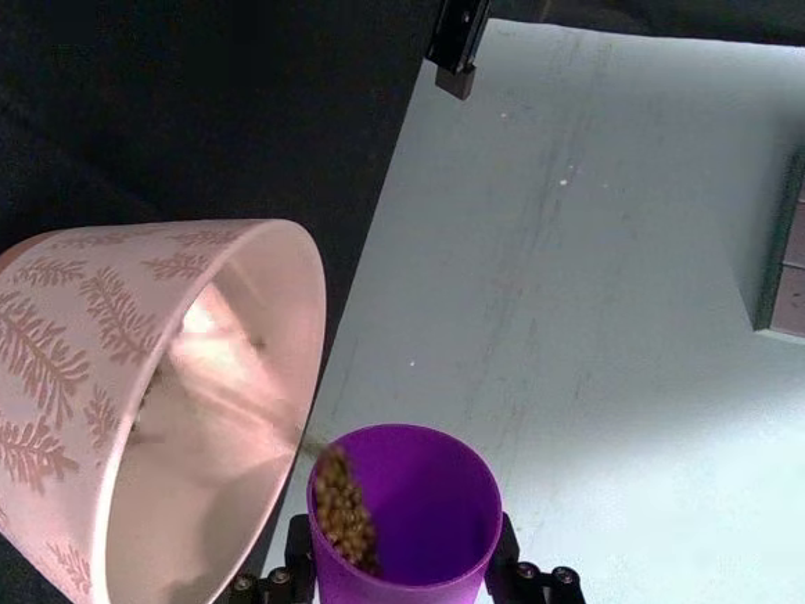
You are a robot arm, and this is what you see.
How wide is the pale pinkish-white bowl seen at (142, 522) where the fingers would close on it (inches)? 4.5
